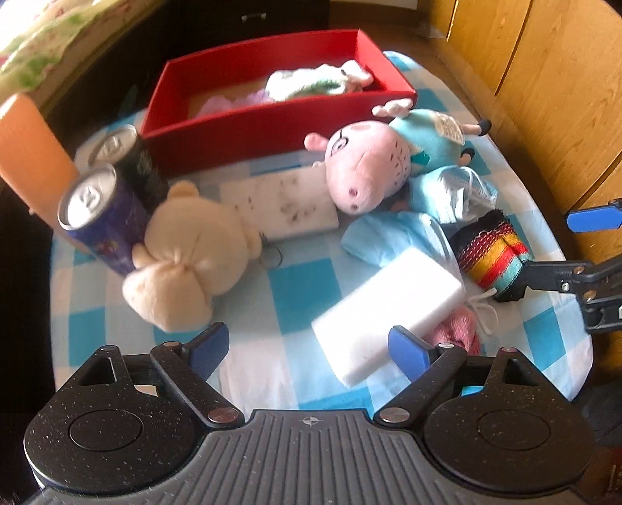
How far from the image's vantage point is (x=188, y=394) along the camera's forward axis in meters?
0.066

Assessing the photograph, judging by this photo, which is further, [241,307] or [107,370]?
[241,307]

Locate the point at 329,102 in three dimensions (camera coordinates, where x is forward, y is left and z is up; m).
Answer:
(0.245, -0.018, 0.150)

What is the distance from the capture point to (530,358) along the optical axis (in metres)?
0.204

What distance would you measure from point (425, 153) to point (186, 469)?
260mm

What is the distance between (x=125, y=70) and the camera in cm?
53.1

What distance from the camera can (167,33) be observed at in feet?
2.194

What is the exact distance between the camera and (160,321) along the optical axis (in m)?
0.175

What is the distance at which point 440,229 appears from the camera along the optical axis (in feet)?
0.726

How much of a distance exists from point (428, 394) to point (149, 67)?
39.35 inches

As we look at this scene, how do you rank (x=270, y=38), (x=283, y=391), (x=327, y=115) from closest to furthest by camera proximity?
(x=283, y=391)
(x=327, y=115)
(x=270, y=38)

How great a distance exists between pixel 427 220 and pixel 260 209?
0.138 meters

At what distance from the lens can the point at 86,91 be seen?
0.409 meters

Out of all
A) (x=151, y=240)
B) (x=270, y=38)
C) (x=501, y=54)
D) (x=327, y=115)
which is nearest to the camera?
(x=151, y=240)

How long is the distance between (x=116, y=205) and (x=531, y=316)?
35.6 cm

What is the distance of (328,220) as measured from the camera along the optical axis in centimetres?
24.2

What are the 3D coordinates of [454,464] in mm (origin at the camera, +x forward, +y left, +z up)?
(42, -29, -40)

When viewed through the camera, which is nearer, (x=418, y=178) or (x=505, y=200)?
(x=418, y=178)

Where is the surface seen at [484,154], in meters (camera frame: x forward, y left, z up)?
(0.300, -0.218, 0.136)

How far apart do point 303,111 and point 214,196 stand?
12.1 centimetres

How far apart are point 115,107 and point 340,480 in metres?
0.824

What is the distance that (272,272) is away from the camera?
243 millimetres

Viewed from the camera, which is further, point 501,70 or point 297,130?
point 501,70
